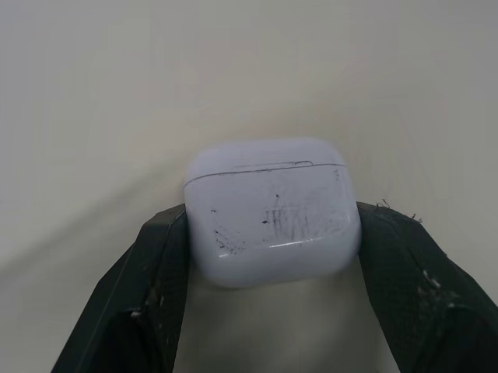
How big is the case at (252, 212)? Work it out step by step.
Real size ≈ 4.7 cm
Endpoints: (189, 222), (354, 197)
Size in the image = √((354 - 189)² + (222 - 197)²) = 167 px
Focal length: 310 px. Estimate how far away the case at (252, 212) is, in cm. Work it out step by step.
Depth = focal length × real size / size in the image = 310 × 4.7 / 167 = 8.7 cm
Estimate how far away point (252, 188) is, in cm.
8.5
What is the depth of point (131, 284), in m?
0.063
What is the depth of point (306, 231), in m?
0.081
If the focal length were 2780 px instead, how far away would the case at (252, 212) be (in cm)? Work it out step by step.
Depth = focal length × real size / size in the image = 2780 × 4.7 / 167 = 78.2 cm
